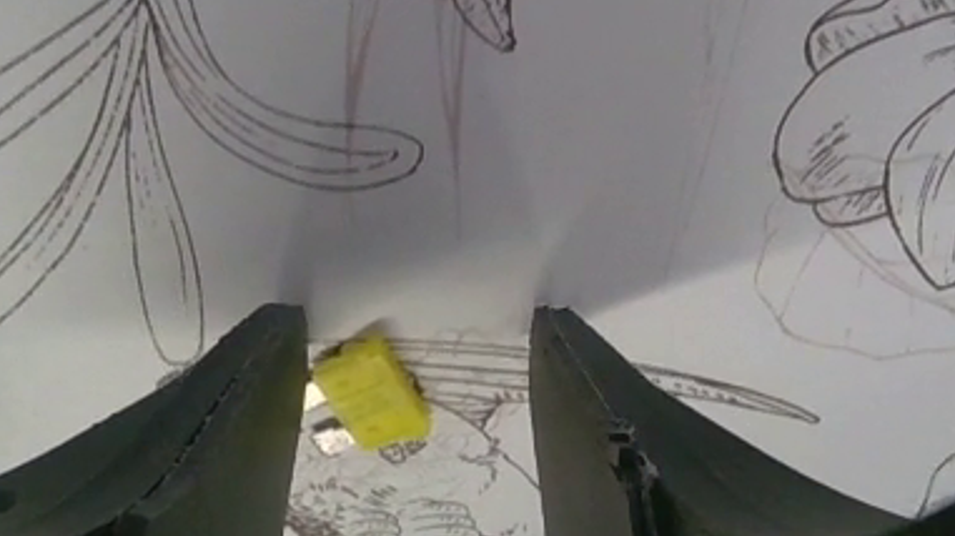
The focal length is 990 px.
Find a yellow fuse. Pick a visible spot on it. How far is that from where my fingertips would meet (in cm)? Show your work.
Where the fingertips would meet: pixel (393, 330), depth: about 14.9 cm
Yellow fuse: pixel (359, 374), depth: about 15.5 cm
Ahead = object depth - fingertip depth = 15.5 - 14.9 = 0.6 cm
Right of the fingertips: about -0.6 cm
Down from the fingertips: about 0.8 cm
Straight-line distance = sqrt(ahead^2 + right^2 + down^2) = sqrt(0.6^2 + (-0.6)^2 + 0.8^2) = 1.2 cm
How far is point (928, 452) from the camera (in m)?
0.175
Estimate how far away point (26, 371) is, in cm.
15.3
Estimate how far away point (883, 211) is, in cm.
15.2
